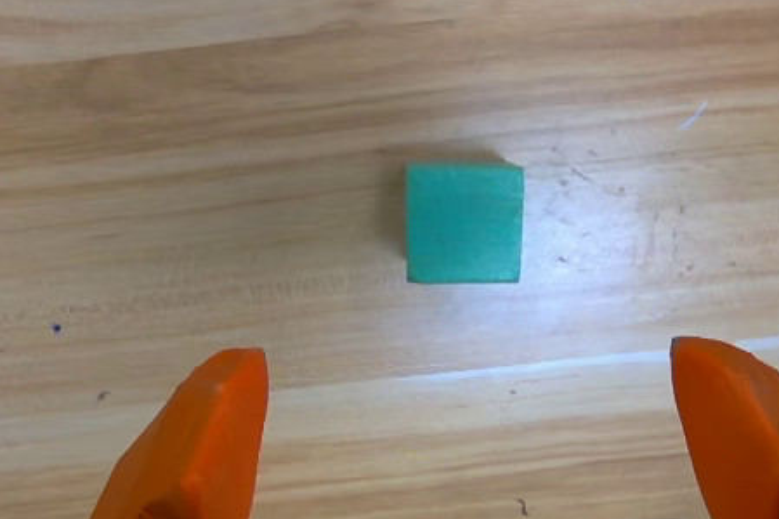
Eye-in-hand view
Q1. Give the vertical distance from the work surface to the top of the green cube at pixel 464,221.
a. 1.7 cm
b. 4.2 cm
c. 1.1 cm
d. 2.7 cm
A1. b.

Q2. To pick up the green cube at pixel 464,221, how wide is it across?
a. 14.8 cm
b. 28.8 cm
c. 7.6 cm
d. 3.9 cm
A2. d.

